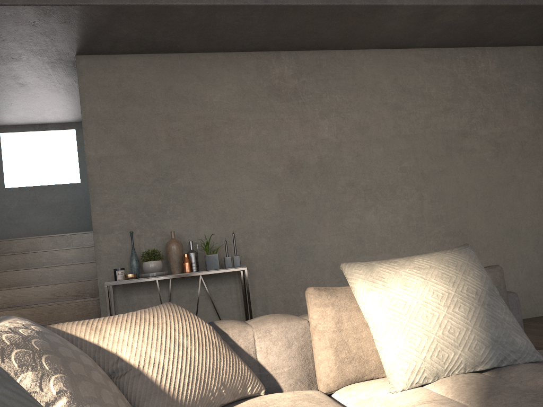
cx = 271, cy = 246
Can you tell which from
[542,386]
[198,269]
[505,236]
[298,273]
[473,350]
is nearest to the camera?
[542,386]

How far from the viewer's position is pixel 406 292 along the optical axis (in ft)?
5.08

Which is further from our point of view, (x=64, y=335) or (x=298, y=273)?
(x=298, y=273)

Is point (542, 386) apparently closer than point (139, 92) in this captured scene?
Yes

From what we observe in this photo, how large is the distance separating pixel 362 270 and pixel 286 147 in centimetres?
280

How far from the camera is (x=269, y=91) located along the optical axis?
426 cm

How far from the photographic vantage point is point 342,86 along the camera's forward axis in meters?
4.41

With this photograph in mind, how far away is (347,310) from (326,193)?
9.07ft

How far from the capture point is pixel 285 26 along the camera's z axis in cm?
388

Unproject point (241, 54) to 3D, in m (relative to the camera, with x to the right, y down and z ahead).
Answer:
(-0.27, -1.74, 4.24)

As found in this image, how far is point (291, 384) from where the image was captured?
1643mm

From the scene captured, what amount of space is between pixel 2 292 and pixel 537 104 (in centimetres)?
550

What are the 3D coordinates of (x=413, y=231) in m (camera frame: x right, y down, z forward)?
(1.35, -0.14, 4.44)

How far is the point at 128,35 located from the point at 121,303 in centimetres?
217

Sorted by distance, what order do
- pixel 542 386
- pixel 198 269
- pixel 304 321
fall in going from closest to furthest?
pixel 542 386 < pixel 304 321 < pixel 198 269

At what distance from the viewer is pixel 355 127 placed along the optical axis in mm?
4401

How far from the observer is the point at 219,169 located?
13.5 ft

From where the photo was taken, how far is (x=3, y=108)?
488cm

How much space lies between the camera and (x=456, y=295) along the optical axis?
1542 millimetres

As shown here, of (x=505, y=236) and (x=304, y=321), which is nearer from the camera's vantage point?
(x=304, y=321)

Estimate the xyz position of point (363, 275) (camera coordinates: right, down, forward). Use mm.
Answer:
(319, 102, 1625)

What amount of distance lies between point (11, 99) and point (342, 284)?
3737 millimetres

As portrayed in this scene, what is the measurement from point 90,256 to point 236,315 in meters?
1.86
